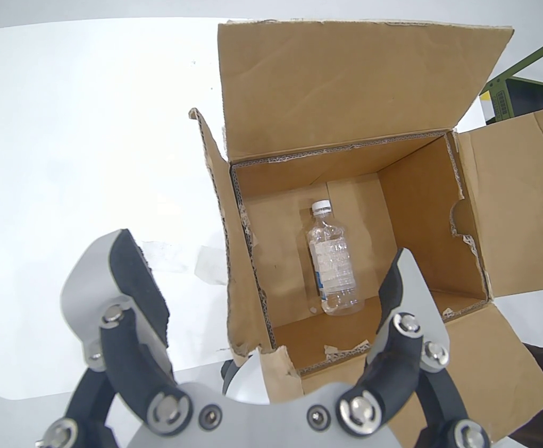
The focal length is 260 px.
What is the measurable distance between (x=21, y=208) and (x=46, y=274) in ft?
0.349

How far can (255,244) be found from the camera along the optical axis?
421 millimetres

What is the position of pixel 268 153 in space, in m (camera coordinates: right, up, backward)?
(-0.003, 0.075, -0.277)

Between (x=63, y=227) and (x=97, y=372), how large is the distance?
0.386 m

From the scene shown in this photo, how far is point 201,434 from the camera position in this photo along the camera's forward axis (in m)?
0.054

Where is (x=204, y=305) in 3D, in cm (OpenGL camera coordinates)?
(-10.6, -13.0, -39.5)

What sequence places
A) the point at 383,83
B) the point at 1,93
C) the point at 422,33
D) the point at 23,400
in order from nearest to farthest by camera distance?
the point at 422,33 < the point at 383,83 < the point at 23,400 < the point at 1,93

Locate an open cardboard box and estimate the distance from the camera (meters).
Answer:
(415,177), 0.409 meters

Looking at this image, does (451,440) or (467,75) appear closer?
(451,440)

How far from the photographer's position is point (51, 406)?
1.082 feet

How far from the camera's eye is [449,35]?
0.741 feet

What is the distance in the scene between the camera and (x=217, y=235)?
415mm

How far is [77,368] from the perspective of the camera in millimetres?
342

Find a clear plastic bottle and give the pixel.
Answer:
[332,262]

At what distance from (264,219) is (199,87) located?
25.3 centimetres

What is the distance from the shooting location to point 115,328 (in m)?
0.076

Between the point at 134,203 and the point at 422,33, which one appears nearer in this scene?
the point at 422,33

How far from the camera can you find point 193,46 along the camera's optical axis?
1.467 feet

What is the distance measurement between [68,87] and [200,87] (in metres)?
0.208
